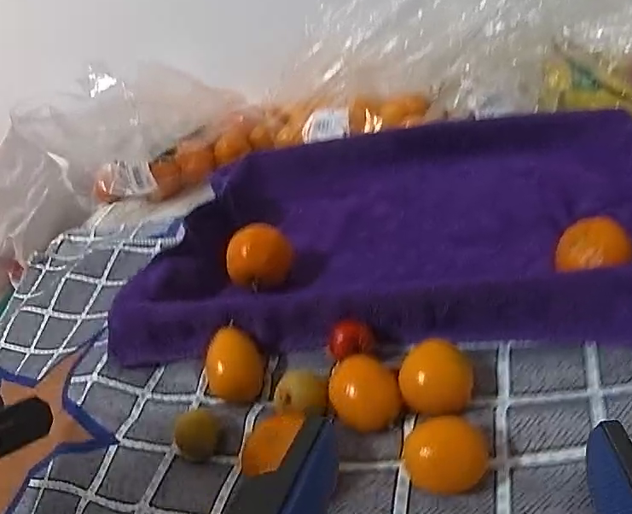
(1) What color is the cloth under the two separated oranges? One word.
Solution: Purple
(2) Is the small red fruit at <350, 339> more than 130 millimetres from where the picture was taken? Yes or no?
Solution: Yes
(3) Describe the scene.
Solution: Several orange fruits, a small red one and a couple of greenish ones sit on a gray and white checked cloth in front of a purple fabric-lined area holding two more orange fruits. Behind it are clear plastic bags, some with more orange fruit inside. Dark gripper fingers show at the bottom of the view.
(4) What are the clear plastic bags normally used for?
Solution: They are used for holding and carrying things such as fruit.
